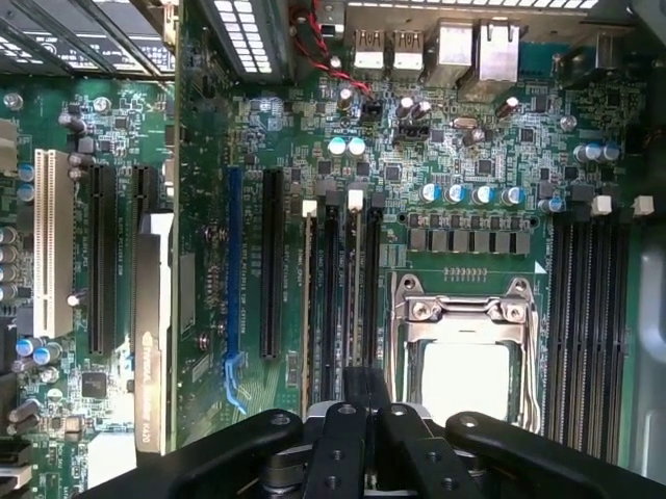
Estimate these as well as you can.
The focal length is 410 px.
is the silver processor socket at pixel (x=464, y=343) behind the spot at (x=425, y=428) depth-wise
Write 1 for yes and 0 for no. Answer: 1
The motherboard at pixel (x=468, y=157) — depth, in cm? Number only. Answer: 20.2
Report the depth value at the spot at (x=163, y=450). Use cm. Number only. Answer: 13.2
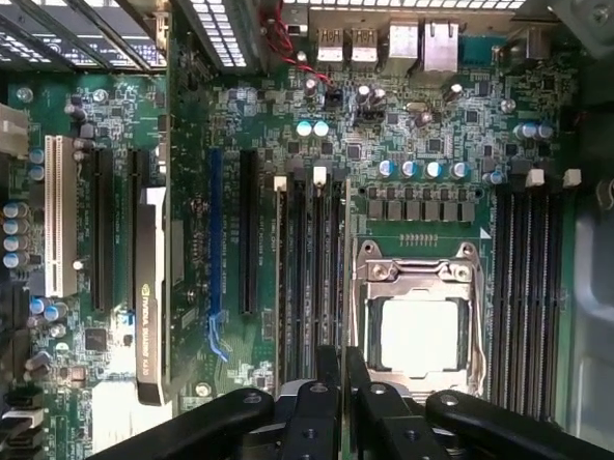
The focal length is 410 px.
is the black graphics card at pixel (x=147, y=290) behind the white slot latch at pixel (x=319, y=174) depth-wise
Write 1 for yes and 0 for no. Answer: 0
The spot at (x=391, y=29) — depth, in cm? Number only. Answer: 20.0
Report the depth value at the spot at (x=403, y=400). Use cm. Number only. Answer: 10.7
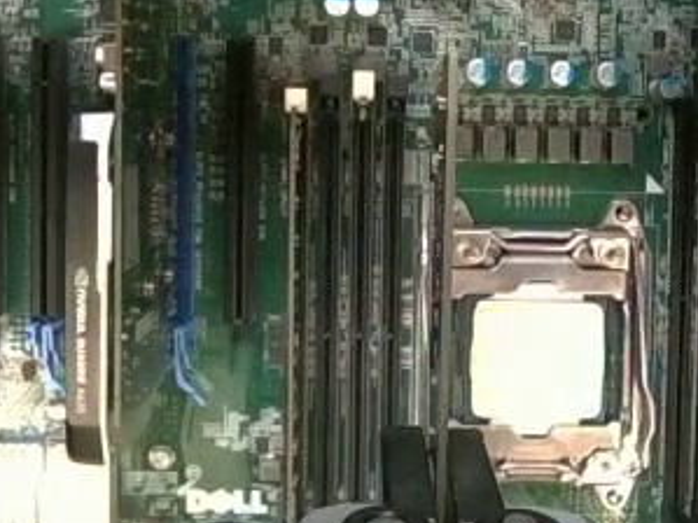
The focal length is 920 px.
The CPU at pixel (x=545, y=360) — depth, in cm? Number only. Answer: 29.7
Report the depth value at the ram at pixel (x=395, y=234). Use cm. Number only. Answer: 29.4
